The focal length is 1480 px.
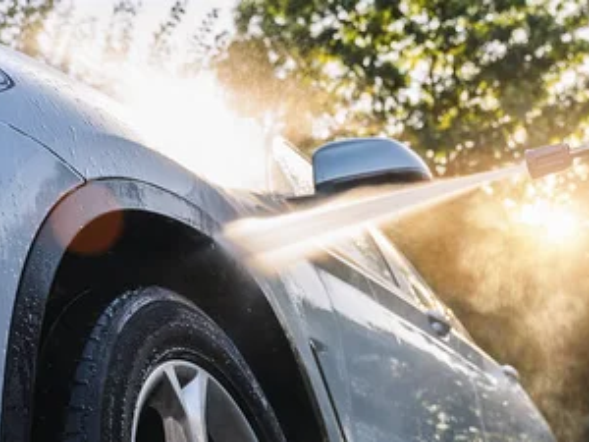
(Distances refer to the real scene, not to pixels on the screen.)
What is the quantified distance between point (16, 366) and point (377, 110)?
28306mm

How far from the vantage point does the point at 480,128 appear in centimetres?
2826

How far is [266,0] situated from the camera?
100 ft

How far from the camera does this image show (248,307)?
8.65 feet

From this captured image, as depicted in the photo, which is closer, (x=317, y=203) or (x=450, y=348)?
(x=317, y=203)

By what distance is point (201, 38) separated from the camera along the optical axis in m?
19.5

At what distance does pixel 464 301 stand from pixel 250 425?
79.6ft

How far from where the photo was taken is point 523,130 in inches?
1117

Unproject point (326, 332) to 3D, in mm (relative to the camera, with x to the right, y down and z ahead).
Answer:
(65, 226, 2988)

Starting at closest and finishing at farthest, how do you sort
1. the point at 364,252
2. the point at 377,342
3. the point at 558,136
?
the point at 377,342 < the point at 364,252 < the point at 558,136

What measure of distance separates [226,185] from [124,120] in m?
0.39

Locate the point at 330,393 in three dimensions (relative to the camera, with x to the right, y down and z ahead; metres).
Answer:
(0.07, 0.33, 2.87)

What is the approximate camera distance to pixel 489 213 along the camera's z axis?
27.3m

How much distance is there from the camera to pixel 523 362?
88.8 ft

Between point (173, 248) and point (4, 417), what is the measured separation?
679 mm

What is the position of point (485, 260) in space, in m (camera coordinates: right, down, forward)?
(3.39, 0.70, 26.26)

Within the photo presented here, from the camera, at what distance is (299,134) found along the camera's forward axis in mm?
29062

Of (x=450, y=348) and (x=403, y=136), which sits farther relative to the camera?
(x=403, y=136)

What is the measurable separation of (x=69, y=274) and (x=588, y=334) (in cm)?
3039

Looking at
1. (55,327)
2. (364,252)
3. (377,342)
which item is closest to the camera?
(55,327)

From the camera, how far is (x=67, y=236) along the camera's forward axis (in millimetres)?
2024

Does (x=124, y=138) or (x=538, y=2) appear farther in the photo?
(x=538, y=2)

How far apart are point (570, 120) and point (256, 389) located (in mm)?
27061
